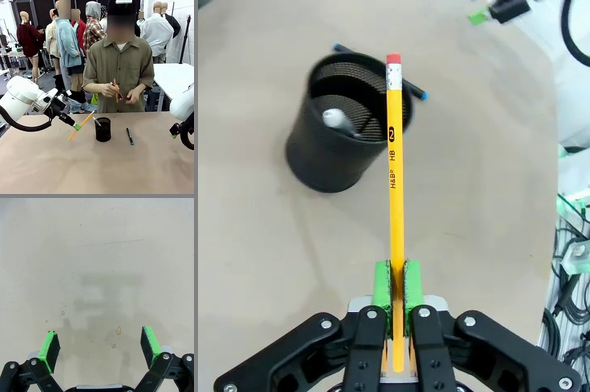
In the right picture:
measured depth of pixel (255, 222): 230 millimeters
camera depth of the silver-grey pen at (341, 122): 193 millimeters
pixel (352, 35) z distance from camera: 353 millimeters
